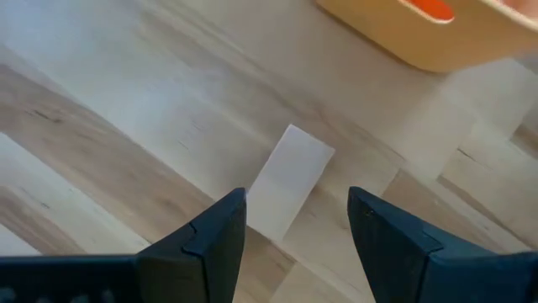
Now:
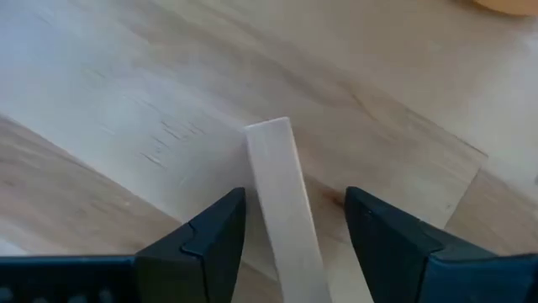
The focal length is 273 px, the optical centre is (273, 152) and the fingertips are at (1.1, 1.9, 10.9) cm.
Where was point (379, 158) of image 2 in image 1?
[335, 156]
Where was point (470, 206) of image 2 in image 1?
[392, 193]
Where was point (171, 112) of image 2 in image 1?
[196, 111]
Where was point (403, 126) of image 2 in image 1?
[352, 136]
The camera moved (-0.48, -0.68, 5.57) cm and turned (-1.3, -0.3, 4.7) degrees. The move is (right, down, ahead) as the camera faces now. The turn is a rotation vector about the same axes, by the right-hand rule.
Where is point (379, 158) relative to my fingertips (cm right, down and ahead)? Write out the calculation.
Same point in image 1: (335, 156)
Lens distortion: small
With the camera's turn undone = (335, 156) rotated by (1.3, 0.3, -4.7) degrees = (336, 145)
Parallax in x = 336 - 379 = -43 px
Pixels from centre = 336 - 273 = 63 px
Depth = (focal length * move right - pixels from centre * move ahead) / parallax = (273 * (-0.48) - 63 * 5.57) / (-43) = (-131.04 - 350.91) / (-43) = -481.95 / (-43) = 11.2 cm
Right of the camera = (x - centre x) * depth / focal length = (379 - 273) * 11.2 / 273 = 4.3 cm
Down from the camera = (y - centre y) * depth / focal length = (158 - 152) * 11.2 / 273 = 0.2 cm
Offset = (right, down, depth) - fingertips = (4.3, 0.2, 11.2) - (1.1, 1.9, 10.9) = (3.2, -1.7, 0.3) cm
Between the fingers? maybe
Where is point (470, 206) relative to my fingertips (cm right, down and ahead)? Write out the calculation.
Same point in image 1: (392, 193)
Lens distortion: small
With the camera's turn undone = (392, 193) rotated by (1.3, 0.3, -4.7) degrees = (396, 177)
Parallax in x = 396 - 470 = -74 px
Pixels from centre = 396 - 273 = 123 px
Depth = (focal length * move right - pixels from centre * move ahead) / parallax = (273 * (-0.48) - 123 * 5.57) / (-74) = (-131.04 - 685.11) / (-74) = -816.15 / (-74) = 11.0 cm
Right of the camera = (x - centre x) * depth / focal length = (470 - 273) * 11.0 / 273 = 7.9 cm
Down from the camera = (y - centre y) * depth / focal length = (206 - 152) * 11.0 / 273 = 2.2 cm
Offset = (right, down, depth) - fingertips = (7.9, 2.2, 11.0) - (1.1, 1.9, 10.9) = (6.8, 0.3, 0.1) cm
Between the fingers? no
